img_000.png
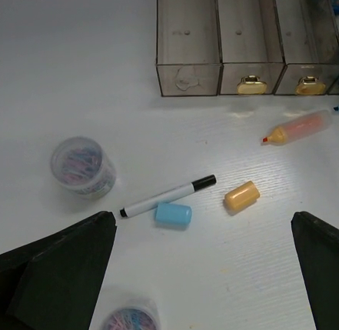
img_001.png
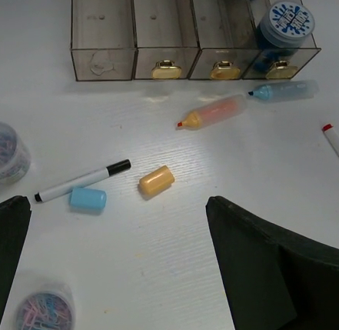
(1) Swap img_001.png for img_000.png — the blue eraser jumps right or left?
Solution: right
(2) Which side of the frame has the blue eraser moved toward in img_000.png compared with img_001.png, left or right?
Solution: right
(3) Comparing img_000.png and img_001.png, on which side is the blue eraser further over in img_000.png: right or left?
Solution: right
